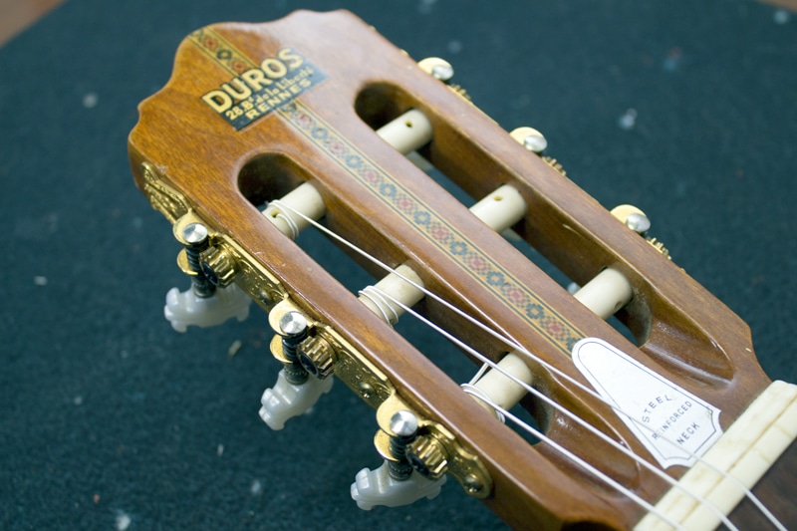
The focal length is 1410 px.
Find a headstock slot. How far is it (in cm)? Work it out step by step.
Position in the image: (564, 226)
Opposite edges: (385, 80), (734, 370)
Size in pixels = √((734 − 385)² + (370 − 80)²) = 454 px
Actual size ≈ 11.9 cm
Depth = focal length × actual size ÷ size in pixels = 1410 × 11.9 ÷ 454 = 37.0 cm
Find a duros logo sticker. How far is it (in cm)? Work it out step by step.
Position in the image: (263, 88)
Opposite edges: (213, 110), (313, 65)
Size in pixels = √((313 − 213)² + (110 − 65)²) = 110 px
Actual size ≈ 3.0 cm
Depth = focal length × actual size ÷ size in pixels = 1410 × 3.0 ÷ 110 = 38.5 cm
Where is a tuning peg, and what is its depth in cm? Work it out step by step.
Position in the image: (292, 372)
Opposite edges: (281, 428), (292, 310)
Size in pixels = √((292 − 281)² + (428 − 310)²) = 119 px
Actual size ≈ 3.1 cm
Depth = focal length × actual size ÷ size in pixels = 1410 × 3.1 ÷ 119 = 36.7 cm
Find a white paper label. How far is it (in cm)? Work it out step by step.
Position in the image: (651, 403)
Opposite edges: (577, 344), (706, 449)
Size in pixels = √((706 − 577)² + (449 − 344)²) = 166 px
Actual size ≈ 4.0 cm
Depth = focal length × actual size ÷ size in pixels = 1410 × 4.0 ÷ 166 = 34.0 cm
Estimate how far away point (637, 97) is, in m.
0.501
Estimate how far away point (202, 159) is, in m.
0.367
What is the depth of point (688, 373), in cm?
34.6
